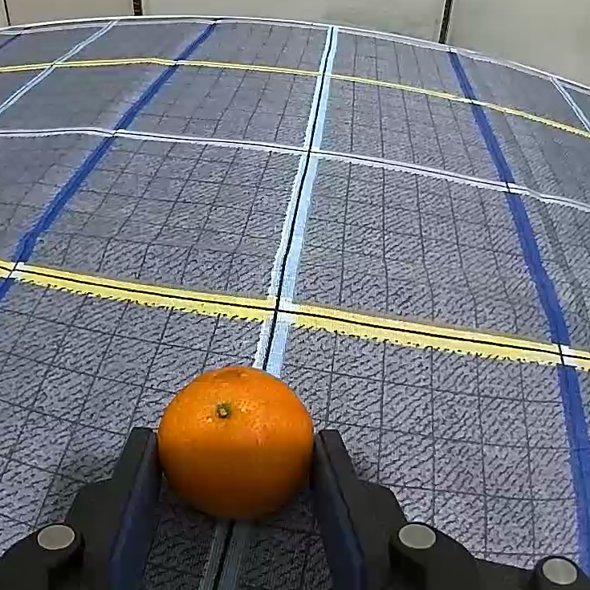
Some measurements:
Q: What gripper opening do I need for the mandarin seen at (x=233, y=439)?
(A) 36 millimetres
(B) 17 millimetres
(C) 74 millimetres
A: A
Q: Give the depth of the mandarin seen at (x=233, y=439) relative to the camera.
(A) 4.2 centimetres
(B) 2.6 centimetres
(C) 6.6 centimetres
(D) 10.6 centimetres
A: D
